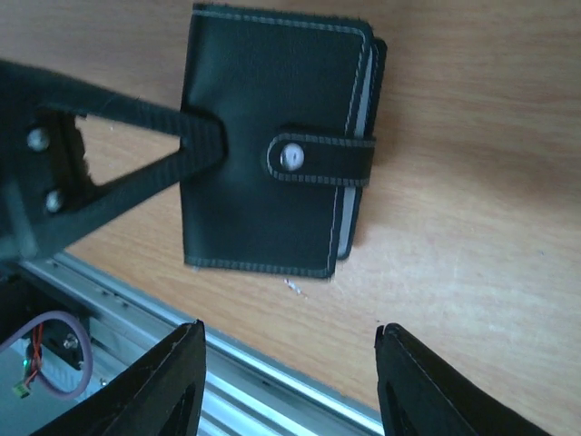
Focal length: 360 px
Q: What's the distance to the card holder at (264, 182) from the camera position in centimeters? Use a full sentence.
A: The depth of the card holder at (264, 182) is 14.2 cm.
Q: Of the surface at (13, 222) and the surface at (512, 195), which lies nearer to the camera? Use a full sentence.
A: Of the surface at (13, 222) and the surface at (512, 195), the shallower in depth is the surface at (13, 222).
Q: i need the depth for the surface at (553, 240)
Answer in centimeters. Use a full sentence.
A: From the viewpoint of this photo, the surface at (553, 240) is 14.5 cm away.
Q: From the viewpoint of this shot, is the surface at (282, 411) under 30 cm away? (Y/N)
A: Y
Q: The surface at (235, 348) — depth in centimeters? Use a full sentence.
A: The camera depth at the surface at (235, 348) is 26.3 cm.
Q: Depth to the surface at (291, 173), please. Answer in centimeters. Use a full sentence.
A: In camera coordinates, the surface at (291, 173) has a depth of 13.6 cm.
